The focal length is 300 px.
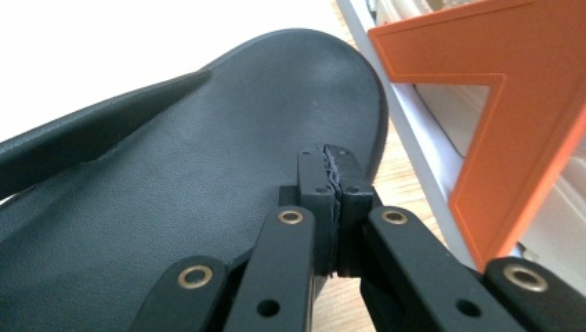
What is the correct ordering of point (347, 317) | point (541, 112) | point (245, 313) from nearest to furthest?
point (245, 313) → point (541, 112) → point (347, 317)

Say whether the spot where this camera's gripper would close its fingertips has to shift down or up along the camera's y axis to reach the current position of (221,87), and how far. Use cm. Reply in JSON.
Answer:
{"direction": "up", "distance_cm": 3.7}

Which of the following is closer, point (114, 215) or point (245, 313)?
point (245, 313)

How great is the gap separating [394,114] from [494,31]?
0.223 ft

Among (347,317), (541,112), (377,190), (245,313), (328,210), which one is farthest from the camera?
(377,190)

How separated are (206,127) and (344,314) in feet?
0.333

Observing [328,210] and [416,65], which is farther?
[416,65]

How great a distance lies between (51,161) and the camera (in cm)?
9.4

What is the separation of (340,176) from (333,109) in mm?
49

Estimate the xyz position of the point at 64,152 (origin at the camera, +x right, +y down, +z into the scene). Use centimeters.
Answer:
(-7.3, -0.4, 9.5)

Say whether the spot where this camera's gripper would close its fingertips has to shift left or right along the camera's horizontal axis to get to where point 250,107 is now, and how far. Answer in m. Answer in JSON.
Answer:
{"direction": "left", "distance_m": 0.029}

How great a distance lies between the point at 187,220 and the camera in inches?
4.15

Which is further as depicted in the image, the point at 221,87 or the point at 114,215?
the point at 221,87

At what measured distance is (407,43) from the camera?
0.150m

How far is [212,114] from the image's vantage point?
0.434 feet

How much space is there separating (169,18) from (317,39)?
0.087 metres

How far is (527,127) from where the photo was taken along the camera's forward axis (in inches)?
4.13

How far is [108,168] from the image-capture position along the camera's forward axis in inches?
4.48

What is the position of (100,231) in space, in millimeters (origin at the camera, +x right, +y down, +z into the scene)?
(-64, 22, 99)

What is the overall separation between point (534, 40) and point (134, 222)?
148 mm

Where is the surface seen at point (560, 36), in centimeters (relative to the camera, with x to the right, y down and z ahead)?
(8.1, -3.9, 9.0)

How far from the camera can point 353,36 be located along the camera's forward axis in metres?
0.191

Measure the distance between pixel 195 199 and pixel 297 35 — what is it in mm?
92

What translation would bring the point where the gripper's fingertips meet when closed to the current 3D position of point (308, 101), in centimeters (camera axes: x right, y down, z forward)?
(-0.3, -2.9, 1.6)

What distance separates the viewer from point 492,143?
118mm

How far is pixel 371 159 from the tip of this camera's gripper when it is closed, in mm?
22

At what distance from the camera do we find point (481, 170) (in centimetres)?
12.6
